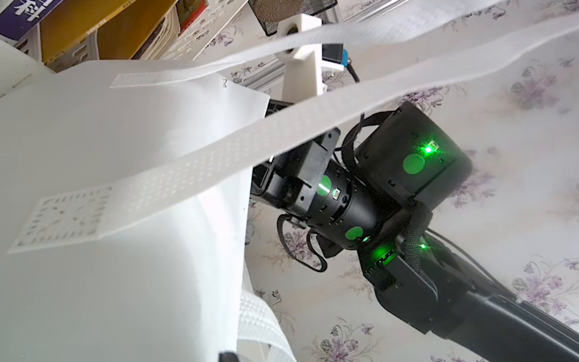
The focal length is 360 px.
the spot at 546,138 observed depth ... 88.2 centimeters
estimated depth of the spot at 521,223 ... 85.9 centimeters
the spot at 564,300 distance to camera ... 82.2 centimeters
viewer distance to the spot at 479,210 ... 87.7 centimeters
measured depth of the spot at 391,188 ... 30.2 centimeters
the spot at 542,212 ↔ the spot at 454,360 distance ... 32.7 centimeters
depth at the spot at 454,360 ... 82.6 centimeters
